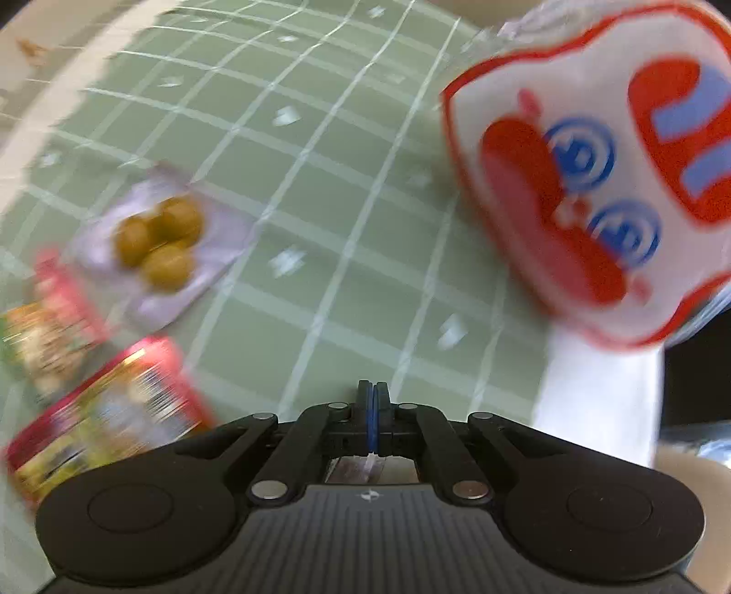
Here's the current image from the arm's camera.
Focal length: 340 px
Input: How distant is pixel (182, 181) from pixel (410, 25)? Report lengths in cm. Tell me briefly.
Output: Just about 26.2 cm.
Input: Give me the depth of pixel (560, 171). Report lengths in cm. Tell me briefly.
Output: It's roughly 13.9 cm from the lens.
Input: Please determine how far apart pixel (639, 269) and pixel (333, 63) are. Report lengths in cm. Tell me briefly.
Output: It's about 24.7 cm.
